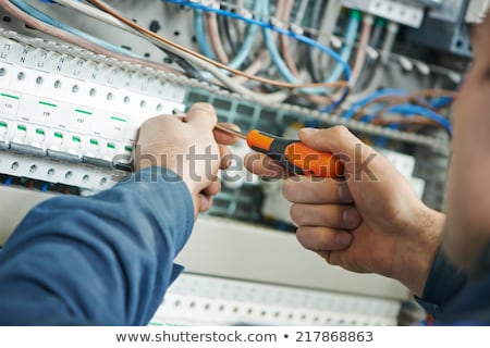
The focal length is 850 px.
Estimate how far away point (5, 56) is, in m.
0.627
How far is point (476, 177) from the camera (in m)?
0.471
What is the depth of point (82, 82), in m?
0.648
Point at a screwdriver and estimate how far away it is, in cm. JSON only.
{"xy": [291, 153], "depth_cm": 63.0}
